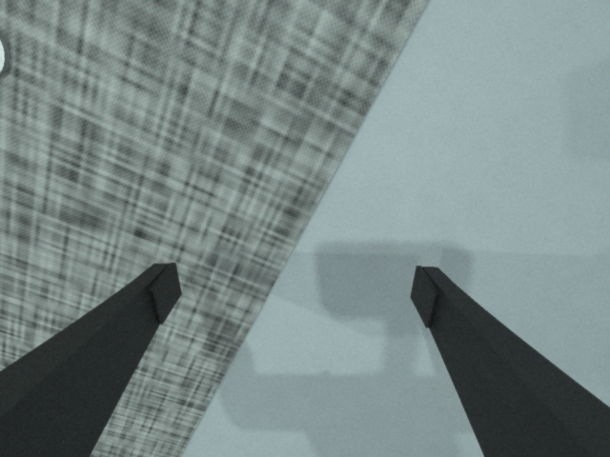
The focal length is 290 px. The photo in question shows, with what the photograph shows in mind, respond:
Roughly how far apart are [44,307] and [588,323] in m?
0.287

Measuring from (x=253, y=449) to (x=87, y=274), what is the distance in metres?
0.165

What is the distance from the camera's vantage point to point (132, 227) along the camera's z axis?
0.132 meters

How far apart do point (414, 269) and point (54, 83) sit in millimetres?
166

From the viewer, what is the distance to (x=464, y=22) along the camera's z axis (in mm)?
100

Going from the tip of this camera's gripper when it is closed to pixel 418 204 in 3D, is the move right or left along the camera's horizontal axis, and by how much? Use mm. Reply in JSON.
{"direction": "right", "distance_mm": 54}

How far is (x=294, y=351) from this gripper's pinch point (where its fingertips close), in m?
0.067

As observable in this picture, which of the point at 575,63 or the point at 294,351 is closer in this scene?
the point at 575,63

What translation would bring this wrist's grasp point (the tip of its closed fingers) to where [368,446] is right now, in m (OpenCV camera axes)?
(0.048, 0.132, 0.085)

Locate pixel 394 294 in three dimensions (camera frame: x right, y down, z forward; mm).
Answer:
(45, 34, 150)

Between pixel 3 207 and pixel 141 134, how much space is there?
0.074m

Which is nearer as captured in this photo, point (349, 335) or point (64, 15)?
point (64, 15)

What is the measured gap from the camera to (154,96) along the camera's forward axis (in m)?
0.109

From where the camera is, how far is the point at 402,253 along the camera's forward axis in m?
0.139

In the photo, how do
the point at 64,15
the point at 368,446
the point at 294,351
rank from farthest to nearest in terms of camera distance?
the point at 368,446
the point at 294,351
the point at 64,15

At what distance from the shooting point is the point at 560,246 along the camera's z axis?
137 mm

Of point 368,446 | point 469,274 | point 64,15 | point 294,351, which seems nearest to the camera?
point 64,15

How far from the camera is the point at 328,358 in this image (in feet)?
0.555

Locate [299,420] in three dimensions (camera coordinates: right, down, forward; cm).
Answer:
(-0.3, 12.7, 19.4)

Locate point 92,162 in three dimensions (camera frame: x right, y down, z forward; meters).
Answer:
(-0.086, -0.027, 0.119)

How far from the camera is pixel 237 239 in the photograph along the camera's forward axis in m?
0.134

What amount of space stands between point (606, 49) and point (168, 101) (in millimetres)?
158

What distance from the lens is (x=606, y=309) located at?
153mm

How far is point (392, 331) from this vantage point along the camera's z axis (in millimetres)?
160

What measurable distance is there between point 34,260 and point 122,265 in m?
0.041

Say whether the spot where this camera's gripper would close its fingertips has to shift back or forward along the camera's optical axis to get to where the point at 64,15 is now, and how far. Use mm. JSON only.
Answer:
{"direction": "back", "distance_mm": 23}
